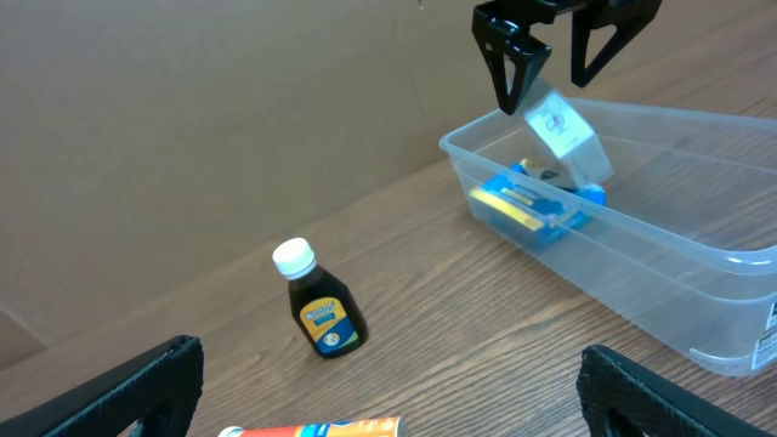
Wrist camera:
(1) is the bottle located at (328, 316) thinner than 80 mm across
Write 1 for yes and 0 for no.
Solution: 1
